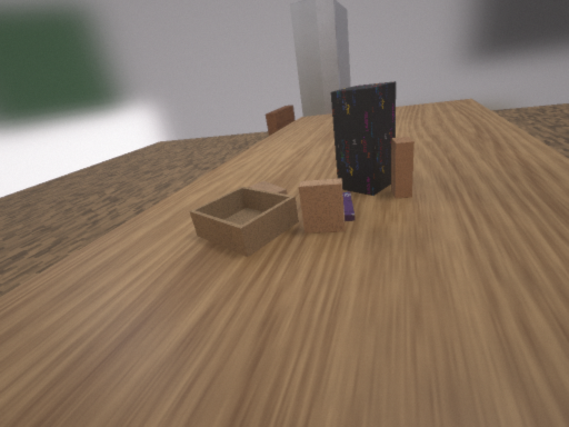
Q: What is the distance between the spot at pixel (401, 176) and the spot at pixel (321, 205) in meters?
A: 0.138
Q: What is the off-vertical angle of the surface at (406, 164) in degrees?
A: 0
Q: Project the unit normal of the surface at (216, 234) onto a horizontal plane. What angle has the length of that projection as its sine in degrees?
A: 90
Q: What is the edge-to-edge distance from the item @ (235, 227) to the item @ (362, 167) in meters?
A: 0.119
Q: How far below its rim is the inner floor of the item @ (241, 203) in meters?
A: 0.033
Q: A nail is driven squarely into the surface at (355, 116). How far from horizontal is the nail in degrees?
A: 0
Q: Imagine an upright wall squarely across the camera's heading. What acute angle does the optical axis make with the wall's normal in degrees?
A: 25
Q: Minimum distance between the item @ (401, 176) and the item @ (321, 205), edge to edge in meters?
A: 0.101
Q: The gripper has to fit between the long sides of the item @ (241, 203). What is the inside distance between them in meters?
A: 0.085
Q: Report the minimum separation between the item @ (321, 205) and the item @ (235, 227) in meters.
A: 0.018
